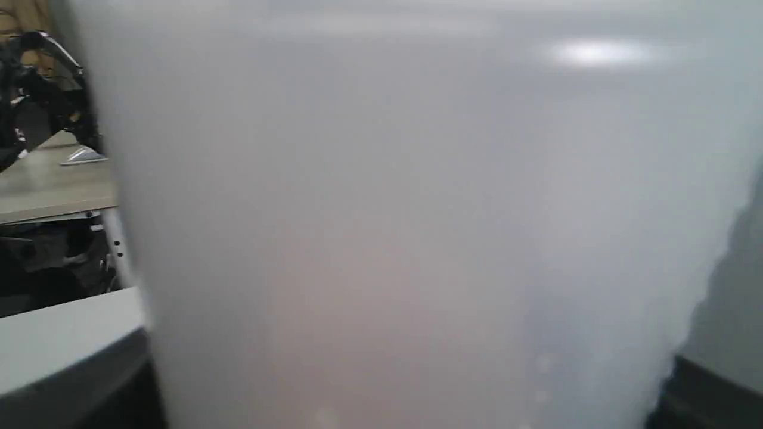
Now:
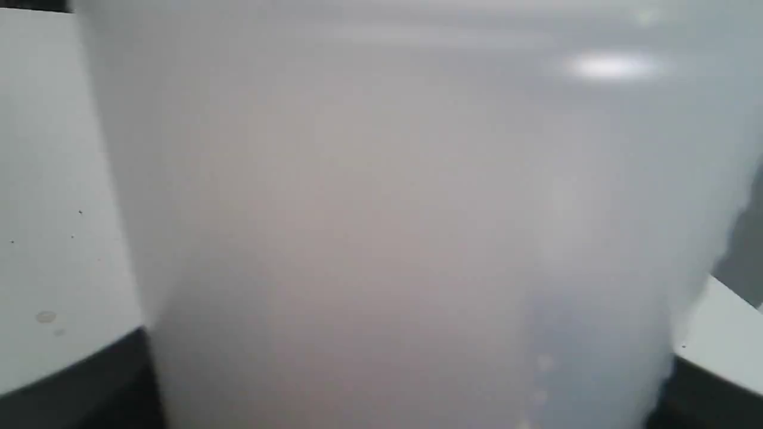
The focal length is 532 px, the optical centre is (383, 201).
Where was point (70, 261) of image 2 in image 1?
out of view
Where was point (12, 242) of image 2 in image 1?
out of view
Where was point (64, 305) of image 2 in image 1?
out of view
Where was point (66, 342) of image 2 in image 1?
out of view
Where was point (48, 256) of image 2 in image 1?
out of view
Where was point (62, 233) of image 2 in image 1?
out of view
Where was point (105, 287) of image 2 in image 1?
out of view
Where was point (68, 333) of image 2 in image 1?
out of view
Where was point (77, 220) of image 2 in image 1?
out of view
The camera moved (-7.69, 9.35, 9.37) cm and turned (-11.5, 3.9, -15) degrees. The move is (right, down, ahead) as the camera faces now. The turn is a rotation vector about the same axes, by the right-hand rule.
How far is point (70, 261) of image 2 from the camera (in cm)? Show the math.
Match in image 1: out of view, so can't triangulate
Depth ≈ 28.1 cm
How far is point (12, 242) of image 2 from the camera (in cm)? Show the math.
Match in image 1: out of view, so can't triangulate
Depth ≈ 28.4 cm
